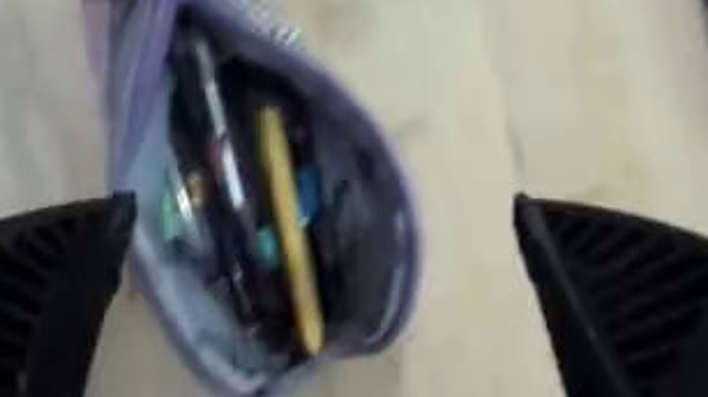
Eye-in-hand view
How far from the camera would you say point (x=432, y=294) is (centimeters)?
Maybe 44.0 centimeters.
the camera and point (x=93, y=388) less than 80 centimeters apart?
Yes
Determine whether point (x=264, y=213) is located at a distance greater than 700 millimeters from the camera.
No
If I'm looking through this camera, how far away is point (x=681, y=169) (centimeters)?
48.7 centimeters.
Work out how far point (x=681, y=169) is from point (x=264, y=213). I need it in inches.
Approximately 9.8 inches.
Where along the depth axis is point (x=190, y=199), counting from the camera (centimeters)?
37.6 centimeters.
